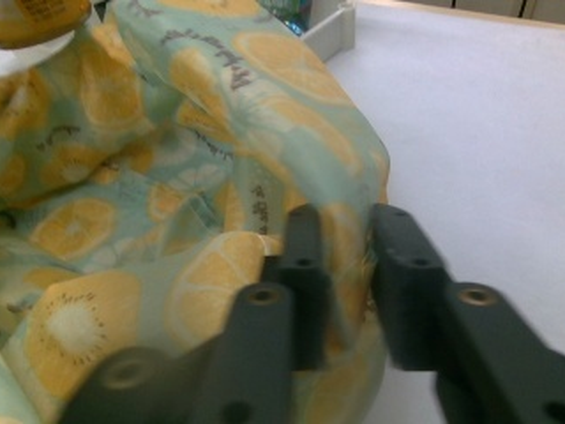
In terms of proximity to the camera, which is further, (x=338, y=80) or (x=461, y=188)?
(x=338, y=80)

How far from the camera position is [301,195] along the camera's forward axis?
100mm

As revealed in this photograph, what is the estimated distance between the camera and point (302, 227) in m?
0.088

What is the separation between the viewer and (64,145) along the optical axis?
23.1 cm

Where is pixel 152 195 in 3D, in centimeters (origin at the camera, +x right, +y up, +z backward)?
(-7.1, 0.9, -21.7)

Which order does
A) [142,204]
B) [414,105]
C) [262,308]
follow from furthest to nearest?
[414,105] > [142,204] > [262,308]

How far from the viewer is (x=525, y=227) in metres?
0.198

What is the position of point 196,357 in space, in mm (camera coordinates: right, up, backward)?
(-14, -23, -62)

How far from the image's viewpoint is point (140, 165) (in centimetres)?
23.5

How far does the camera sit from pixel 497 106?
0.273m

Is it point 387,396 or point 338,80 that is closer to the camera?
point 387,396

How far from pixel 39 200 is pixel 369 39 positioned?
31.1 centimetres

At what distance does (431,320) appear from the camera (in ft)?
0.242

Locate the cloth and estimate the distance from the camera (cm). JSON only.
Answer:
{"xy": [339, 241], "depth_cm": 9.2}

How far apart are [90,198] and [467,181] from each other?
0.221m

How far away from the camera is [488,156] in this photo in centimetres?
23.9

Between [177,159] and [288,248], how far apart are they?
6.73 inches

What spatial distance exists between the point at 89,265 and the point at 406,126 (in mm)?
219
